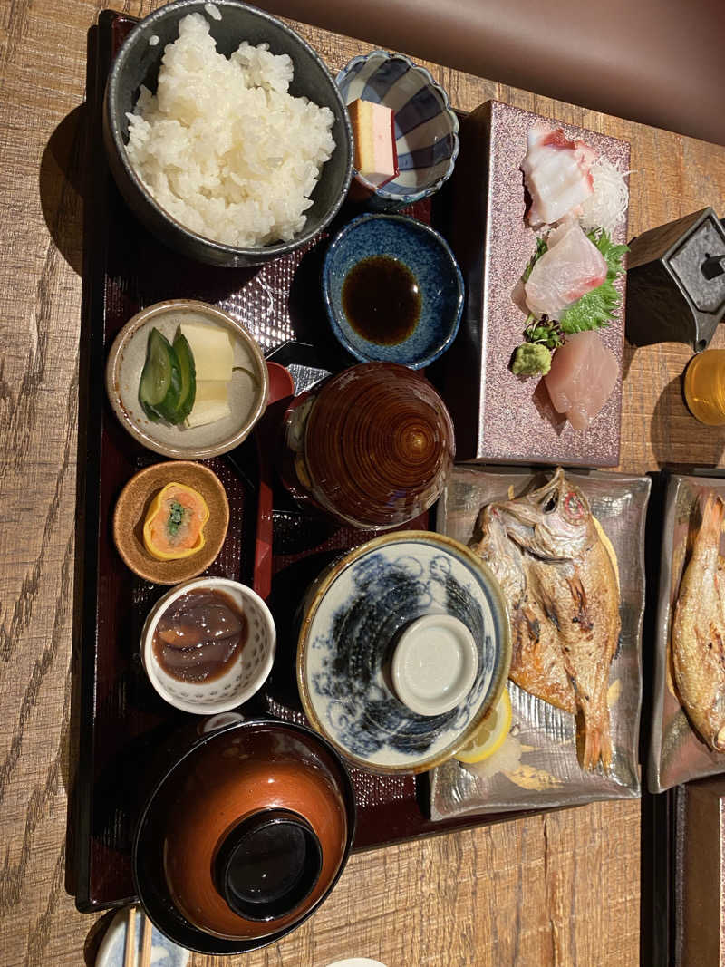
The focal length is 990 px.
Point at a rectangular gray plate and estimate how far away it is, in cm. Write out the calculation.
Position in the image: (535, 715)
Edge pixels: (540, 807), (573, 471)
Apparent span = sqrt((573 - 540)**2 + (807 - 471)**2) = 338 px
True span ~ 21.3 cm
Depth = focal length * true span / apparent span = 990 * 21.3 / 338 = 62.4 cm
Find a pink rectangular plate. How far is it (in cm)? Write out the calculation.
Position in the image: (492, 306)
Edge pixels: (495, 101), (526, 460)
Apparent span = sqrt((526 - 495)**2 + (460 - 101)**2) = 360 px
True span ~ 21.3 cm
Depth = focal length * true span / apparent span = 990 * 21.3 / 360 = 58.6 cm
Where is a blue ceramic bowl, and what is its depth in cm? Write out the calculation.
Position in the image: (372, 637)
Edge pixels: (361, 767), (432, 533)
Apparent span = sqrt((432 - 361)**2 + (767 - 533)**2) = 245 px
True span ~ 13.1 cm
Depth = focal length * true span / apparent span = 990 * 13.1 / 245 = 52.9 cm
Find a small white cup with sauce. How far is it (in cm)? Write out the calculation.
Position in the image: (213, 670)
Edge pixels: (161, 696), (263, 601)
Apparent span = sqrt((263 - 161)**2 + (696 - 601)**2) = 139 px
True span ~ 7.5 cm
Depth = focal length * true span / apparent span = 990 * 7.5 / 139 = 53.4 cm
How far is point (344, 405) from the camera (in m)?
0.475
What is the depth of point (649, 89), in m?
0.663
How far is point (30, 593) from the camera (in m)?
0.533
